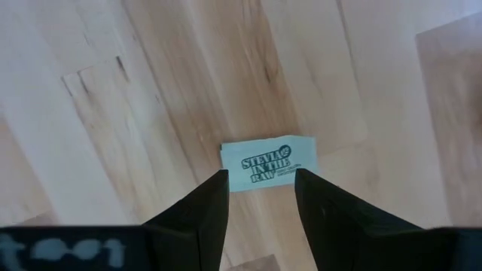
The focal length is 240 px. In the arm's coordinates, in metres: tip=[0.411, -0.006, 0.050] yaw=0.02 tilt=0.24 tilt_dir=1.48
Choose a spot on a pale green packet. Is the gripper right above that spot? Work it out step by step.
Pale green packet: pixel (261, 161)
Where the gripper would land: (256, 157)
Gap right in the picture ≈ 0.003 m
Gap up in the picture ≈ -0.002 m
Picture right, in the arm's axes = (cos(yaw), sin(yaw)) = (cos(0.02), sin(0.02)) = (1.000, 0.020)
Picture up, in the arm's axes = (-sin(yaw), cos(yaw)) = (-0.020, 1.000)
Move = gap right × picture right + gap up × picture up = 0.003 × (1.000, 0.020) + (-0.002) × (-0.020, 1.000) = (0.003, -0.002) m
Target = tip + move = (0.411, -0.006) + (0.003, -0.002) = (0.414, -0.008) m
Length of the move = √(0.003² + (-0.002)²) = 0.004 m
Lined up (within 0.02 m)? 0.004 < 0.02, so yes
